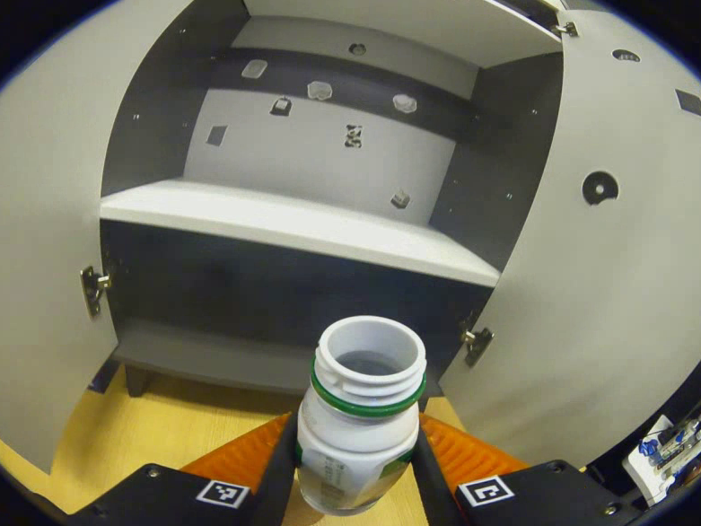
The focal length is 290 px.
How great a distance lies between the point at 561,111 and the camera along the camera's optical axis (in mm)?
230

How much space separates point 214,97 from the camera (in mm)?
408

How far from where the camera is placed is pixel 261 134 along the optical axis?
45.8 cm

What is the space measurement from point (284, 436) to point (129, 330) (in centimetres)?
32.3

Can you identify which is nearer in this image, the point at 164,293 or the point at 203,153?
the point at 164,293

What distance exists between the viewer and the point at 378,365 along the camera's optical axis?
0.344 ft

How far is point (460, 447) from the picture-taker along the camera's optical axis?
3.48 inches

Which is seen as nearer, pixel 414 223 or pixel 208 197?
pixel 208 197

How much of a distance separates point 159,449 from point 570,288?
1.750ft

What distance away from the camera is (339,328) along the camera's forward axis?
100 millimetres

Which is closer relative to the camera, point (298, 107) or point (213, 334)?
point (213, 334)

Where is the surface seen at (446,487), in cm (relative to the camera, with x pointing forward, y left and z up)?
(6.3, -3.2, -8.3)

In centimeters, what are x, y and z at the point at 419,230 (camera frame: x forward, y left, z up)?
(48.0, -11.8, 6.5)

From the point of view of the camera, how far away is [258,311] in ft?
1.390

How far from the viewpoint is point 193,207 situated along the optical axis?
0.280 m

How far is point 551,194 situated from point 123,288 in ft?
1.771

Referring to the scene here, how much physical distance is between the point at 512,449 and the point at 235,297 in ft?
1.493

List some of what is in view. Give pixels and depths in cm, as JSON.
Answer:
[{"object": "uncapped bottle", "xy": [359, 424], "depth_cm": 7.9}, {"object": "open cabinet", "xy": [292, 226], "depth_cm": 29.7}]
